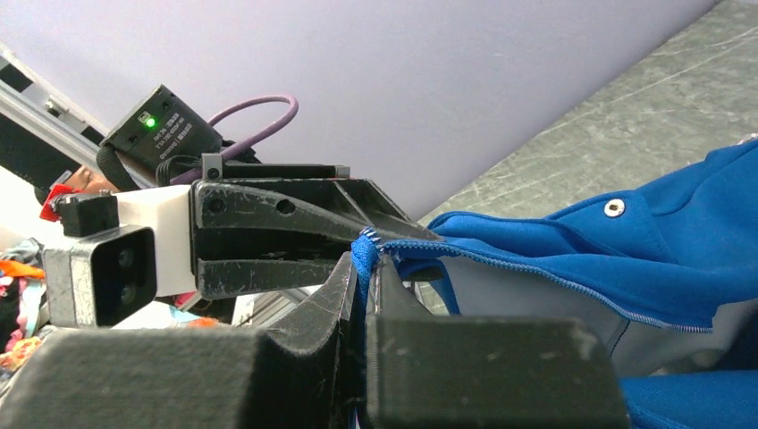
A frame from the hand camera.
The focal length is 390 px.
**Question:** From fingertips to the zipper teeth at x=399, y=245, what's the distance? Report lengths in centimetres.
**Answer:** Approx. 2.8 centimetres

